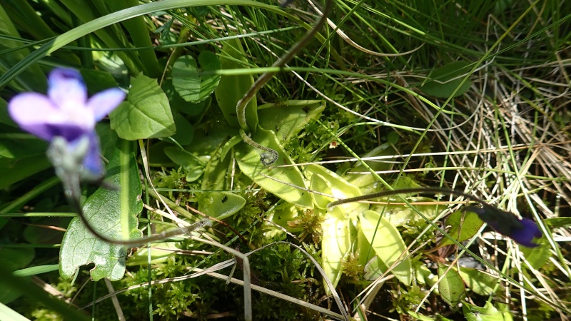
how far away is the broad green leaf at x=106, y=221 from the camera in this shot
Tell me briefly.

The estimated depth of the broad green leaf at x=106, y=221 from the camera is 7.1 in.

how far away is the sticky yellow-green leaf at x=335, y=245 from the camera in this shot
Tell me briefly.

The estimated depth of the sticky yellow-green leaf at x=335, y=245 from the camera is 7.2 in.

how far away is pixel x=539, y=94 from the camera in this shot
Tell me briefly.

The estimated depth of pixel x=539, y=94 from the camera is 7.9 in.

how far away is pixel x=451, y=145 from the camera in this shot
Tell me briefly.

The estimated depth of pixel x=451, y=145 from the camera is 7.8 in.

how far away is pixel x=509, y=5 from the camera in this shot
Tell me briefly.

The estimated depth of pixel x=509, y=5 from the camera is 8.2 in.

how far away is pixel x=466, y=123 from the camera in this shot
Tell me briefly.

The estimated depth of pixel x=466, y=123 from the camera is 8.1 in.

